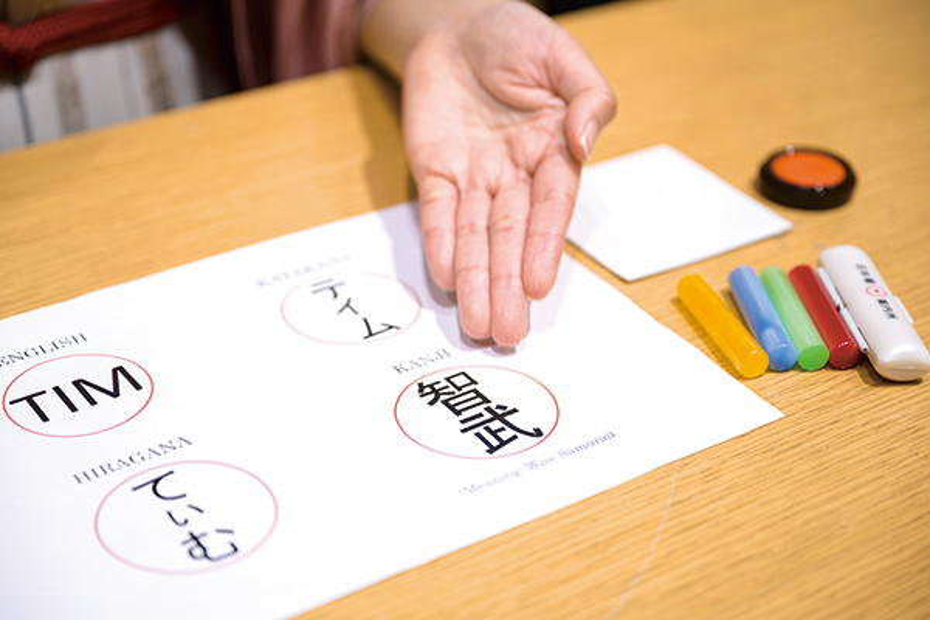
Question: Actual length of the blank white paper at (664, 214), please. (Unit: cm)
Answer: Maybe 9.8 centimetres.

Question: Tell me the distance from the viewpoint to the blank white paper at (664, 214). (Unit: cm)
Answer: I'd estimate 52.4 centimetres.

